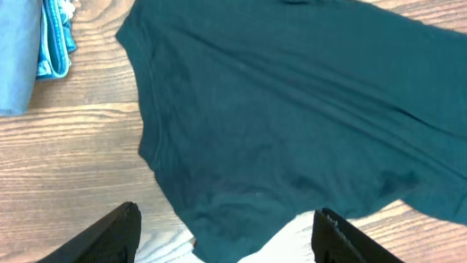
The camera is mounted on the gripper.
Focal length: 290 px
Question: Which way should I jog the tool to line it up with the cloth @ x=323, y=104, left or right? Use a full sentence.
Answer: The lateral correction needed for the cloth @ x=323, y=104 is to the right.

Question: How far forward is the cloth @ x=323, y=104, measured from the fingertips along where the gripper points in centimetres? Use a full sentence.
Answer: The fingertips would draw even with the cloth @ x=323, y=104 after a forward move of 27.5 cm.

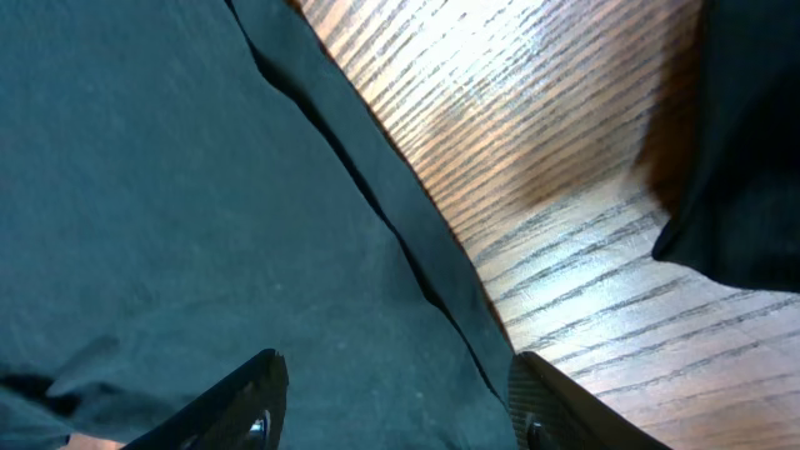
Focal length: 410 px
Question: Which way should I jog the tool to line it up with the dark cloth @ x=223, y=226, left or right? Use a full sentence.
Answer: The lateral correction needed for the dark cloth @ x=223, y=226 is to the left.

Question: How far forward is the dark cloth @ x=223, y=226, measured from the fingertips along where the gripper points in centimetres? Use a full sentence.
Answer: The fingertips would draw even with the dark cloth @ x=223, y=226 after a forward move of 8.2 cm.

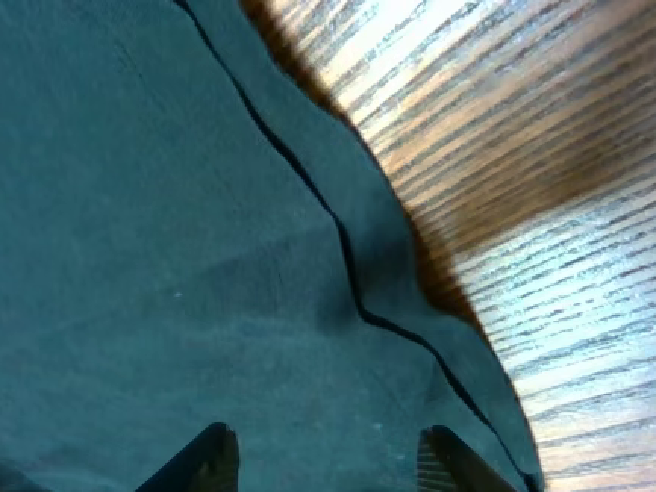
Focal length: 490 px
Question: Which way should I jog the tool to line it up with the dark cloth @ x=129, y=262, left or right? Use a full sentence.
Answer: The lateral correction needed for the dark cloth @ x=129, y=262 is to the left.

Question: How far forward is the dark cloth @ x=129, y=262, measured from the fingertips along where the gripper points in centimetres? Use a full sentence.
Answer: The fingertips would draw even with the dark cloth @ x=129, y=262 after a forward move of 7.3 cm.

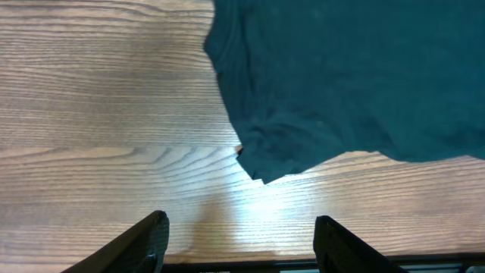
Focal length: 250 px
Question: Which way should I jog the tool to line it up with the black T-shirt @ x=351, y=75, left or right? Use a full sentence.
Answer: The lateral correction needed for the black T-shirt is to the right.

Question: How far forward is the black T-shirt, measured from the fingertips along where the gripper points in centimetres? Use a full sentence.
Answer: The fingertips would draw even with the black T-shirt after a forward move of 20.8 cm.

